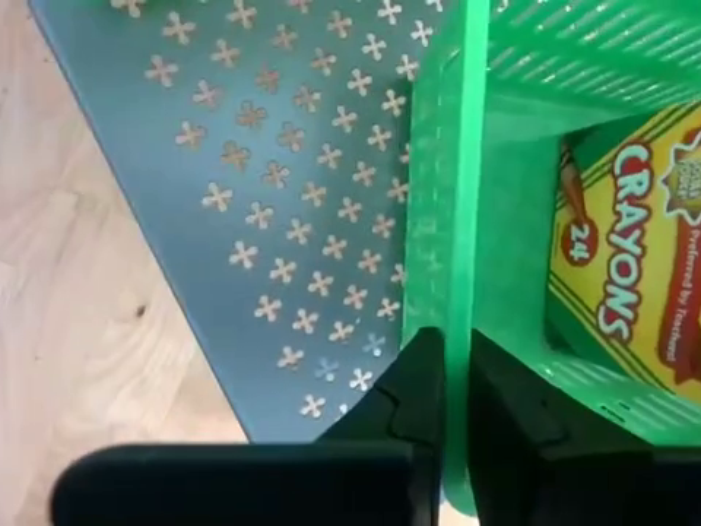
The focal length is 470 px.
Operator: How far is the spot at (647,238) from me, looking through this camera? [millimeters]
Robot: Approximately 162 millimeters.
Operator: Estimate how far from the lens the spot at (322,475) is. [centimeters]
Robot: That's 3.4 centimeters.
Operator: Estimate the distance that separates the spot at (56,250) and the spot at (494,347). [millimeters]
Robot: ~237 millimeters
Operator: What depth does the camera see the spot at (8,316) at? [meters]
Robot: Around 0.245 meters.
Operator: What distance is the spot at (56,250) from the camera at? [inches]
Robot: The spot at (56,250) sits about 9.8 inches away.
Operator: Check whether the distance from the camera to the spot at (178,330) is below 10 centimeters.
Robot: No.
